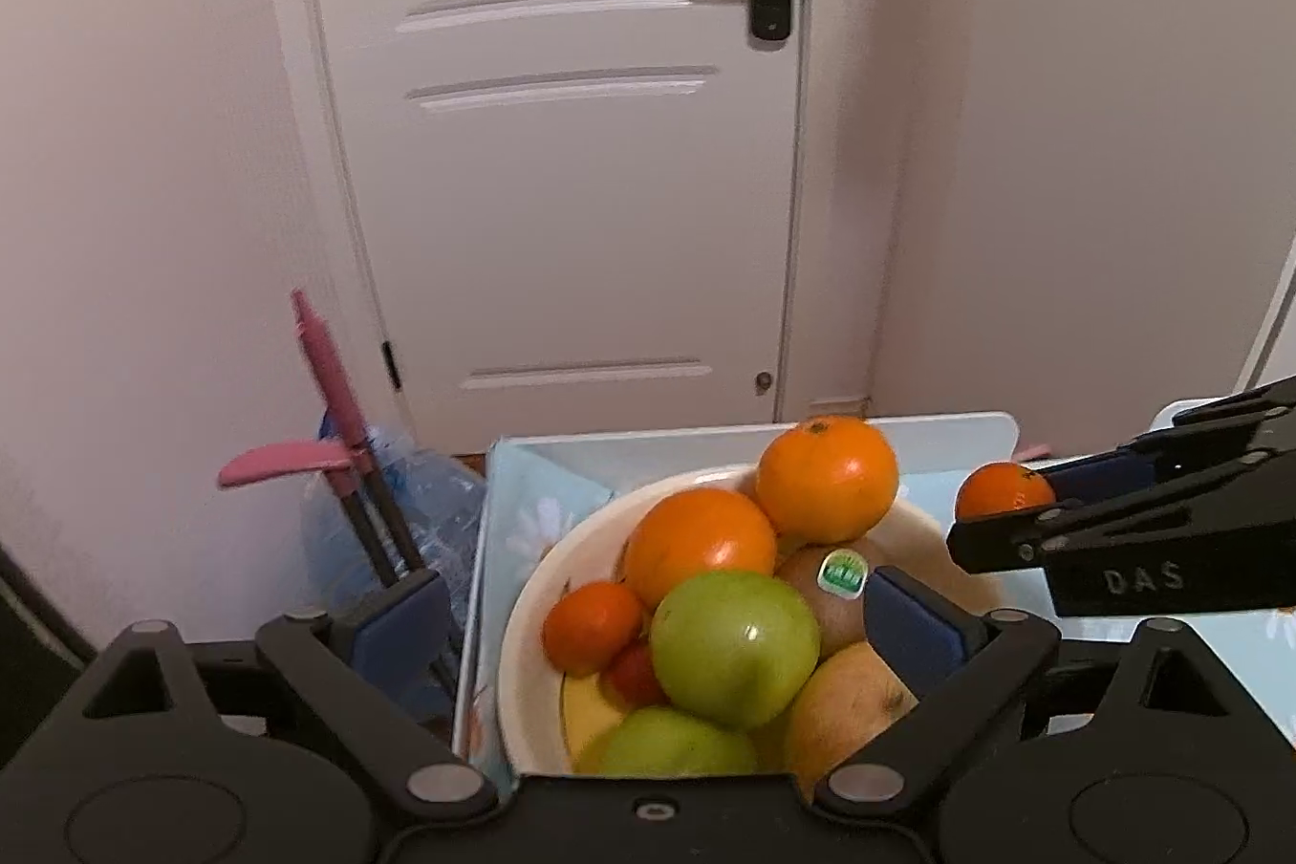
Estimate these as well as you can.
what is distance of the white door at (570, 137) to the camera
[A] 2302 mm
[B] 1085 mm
[B]
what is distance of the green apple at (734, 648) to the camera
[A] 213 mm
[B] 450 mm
[A]
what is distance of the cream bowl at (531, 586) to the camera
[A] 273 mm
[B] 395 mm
[A]
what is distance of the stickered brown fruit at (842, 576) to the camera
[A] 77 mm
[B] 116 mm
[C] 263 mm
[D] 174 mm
[C]
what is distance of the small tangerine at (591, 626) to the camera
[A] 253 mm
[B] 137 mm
[A]
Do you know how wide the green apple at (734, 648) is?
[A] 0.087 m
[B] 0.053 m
[B]
